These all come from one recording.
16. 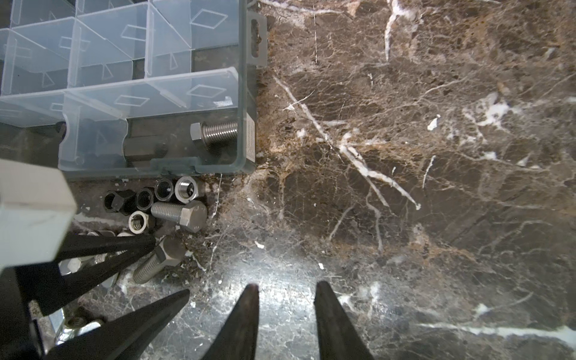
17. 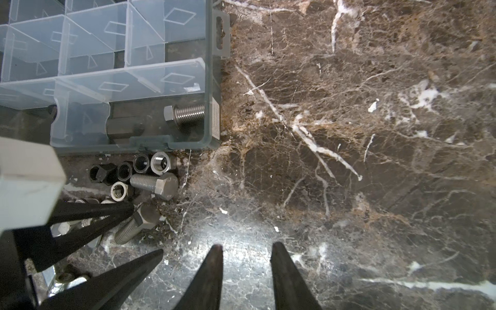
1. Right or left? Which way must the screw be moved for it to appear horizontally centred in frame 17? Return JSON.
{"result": "right"}
